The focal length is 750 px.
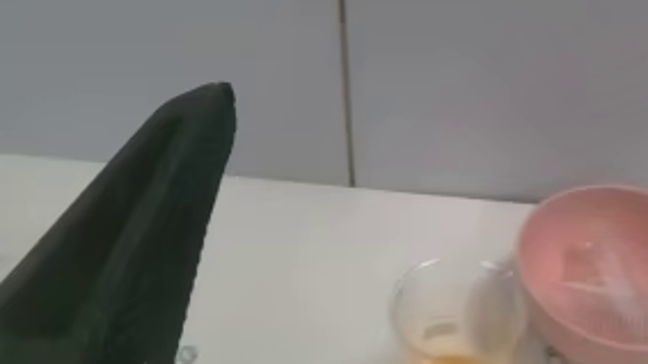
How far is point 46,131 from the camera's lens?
694 millimetres

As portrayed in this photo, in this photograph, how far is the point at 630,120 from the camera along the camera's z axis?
0.55 m

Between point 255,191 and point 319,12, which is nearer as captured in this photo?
point 319,12

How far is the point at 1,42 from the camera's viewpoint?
0.64 meters

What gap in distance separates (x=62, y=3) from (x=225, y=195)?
19.9 centimetres

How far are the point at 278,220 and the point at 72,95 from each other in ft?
0.67

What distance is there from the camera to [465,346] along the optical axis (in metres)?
0.49

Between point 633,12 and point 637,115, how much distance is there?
0.09m

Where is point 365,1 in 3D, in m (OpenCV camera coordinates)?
(0.032, -0.132, 0.539)

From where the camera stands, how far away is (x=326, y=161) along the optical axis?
0.65 metres

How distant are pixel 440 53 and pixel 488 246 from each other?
0.16 m

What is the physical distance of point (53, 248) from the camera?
0.09 metres

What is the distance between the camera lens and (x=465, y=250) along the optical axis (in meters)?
0.59

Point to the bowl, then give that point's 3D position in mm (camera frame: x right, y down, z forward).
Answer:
(626, 353), at (181, 103, 427)

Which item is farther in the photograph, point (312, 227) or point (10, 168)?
point (10, 168)

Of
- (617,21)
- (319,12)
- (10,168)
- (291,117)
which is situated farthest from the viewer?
(10,168)

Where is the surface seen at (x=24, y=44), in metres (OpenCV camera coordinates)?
(-0.239, -0.112, 0.638)

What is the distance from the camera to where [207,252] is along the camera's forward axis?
0.61 metres
